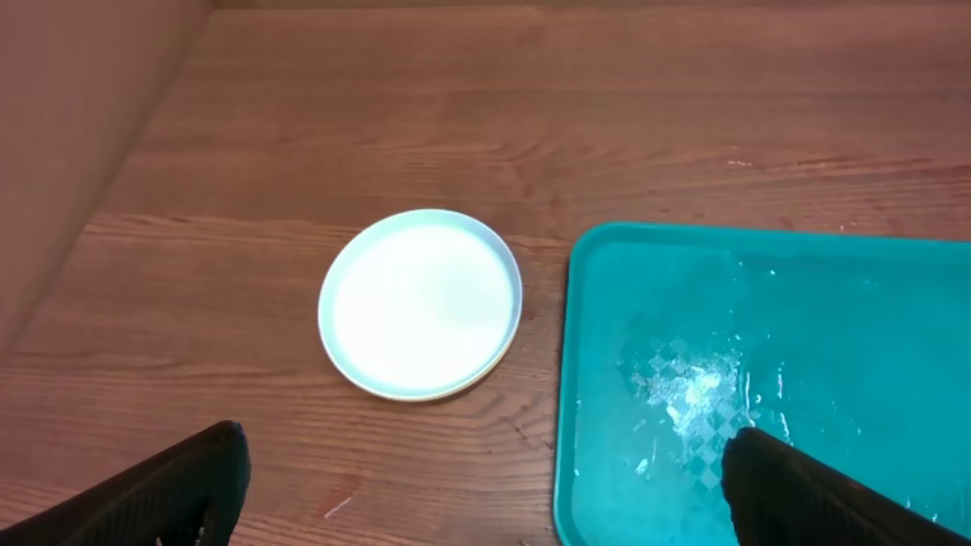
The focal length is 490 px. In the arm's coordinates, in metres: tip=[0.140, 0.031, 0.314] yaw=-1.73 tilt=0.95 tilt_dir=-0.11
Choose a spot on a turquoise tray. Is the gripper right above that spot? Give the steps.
Turquoise tray: pixel (786, 332)
Where the gripper would land: (515, 517)
Offset right in the picture ~ 0.238 m
Offset up in the picture ~ 0.144 m
Picture right, in the arm's axes = (cos(yaw), sin(yaw)) = (cos(-1.73), sin(-1.73)) = (-0.159, -0.987)
Picture up, in the arm's axes = (-sin(yaw), cos(yaw)) = (0.987, -0.159)
Move = offset right * picture right + offset up * picture up = 0.238 * (-0.159, -0.987) + 0.144 * (0.987, -0.159) = (0.104, -0.258) m
New position = tip + move = (0.140, 0.031) + (0.104, -0.258) = (0.244, -0.227) m
Length of the move = sqrt(0.104**2 + (-0.258)**2) = 0.278 m
Lined up (within 0.02 m)? 0.278 >= 0.02, so no
